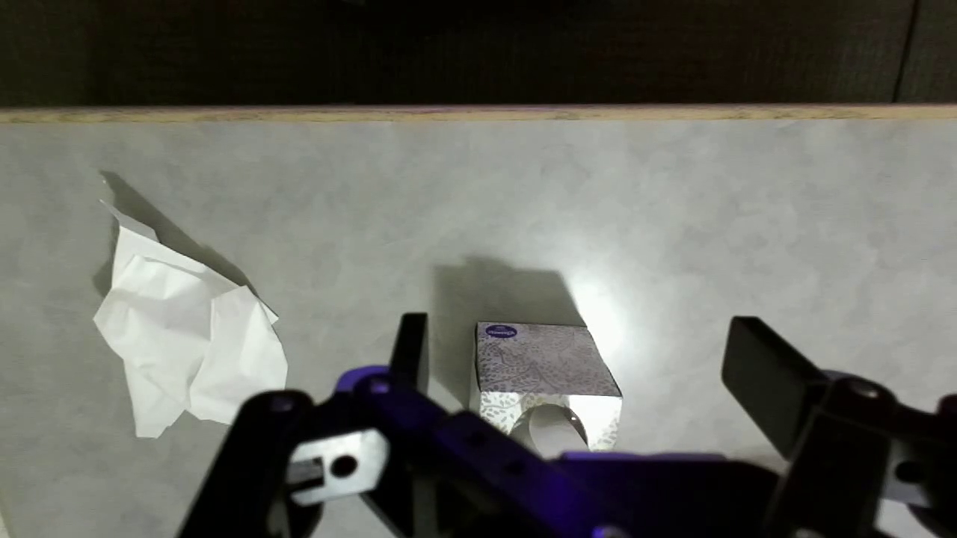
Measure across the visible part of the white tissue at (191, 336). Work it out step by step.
Actual size ≈ 19.9 cm
Edge pixels: (152, 229), (223, 422)
Size in pixels = √((223 − 152)² + (422 − 229)²) = 206 px
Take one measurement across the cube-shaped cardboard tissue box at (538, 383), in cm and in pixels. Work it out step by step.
Actual size ≈ 11.9 cm
Edge pixels: (473, 378), (620, 391)
Size in pixels = √((620 − 473)² + (391 − 378)²) = 148 px
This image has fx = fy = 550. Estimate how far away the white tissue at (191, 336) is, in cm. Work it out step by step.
Depth = focal length × actual size ÷ size in pixels = 550 × 19.9 ÷ 206 = 53.1 cm
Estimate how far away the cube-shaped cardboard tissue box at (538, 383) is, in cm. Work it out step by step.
Depth = focal length × actual size ÷ size in pixels = 550 × 11.9 ÷ 148 = 44.2 cm
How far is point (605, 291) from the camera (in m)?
0.54
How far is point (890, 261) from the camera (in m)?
0.54
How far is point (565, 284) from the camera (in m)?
0.54
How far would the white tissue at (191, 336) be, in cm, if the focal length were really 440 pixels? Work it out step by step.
Depth = focal length × actual size ÷ size in pixels = 440 × 19.9 ÷ 206 = 42.5 cm
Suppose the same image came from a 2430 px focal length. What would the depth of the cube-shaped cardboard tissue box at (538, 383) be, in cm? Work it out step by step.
Depth = focal length × actual size ÷ size in pixels = 2430 × 11.9 ÷ 148 = 195.4 cm
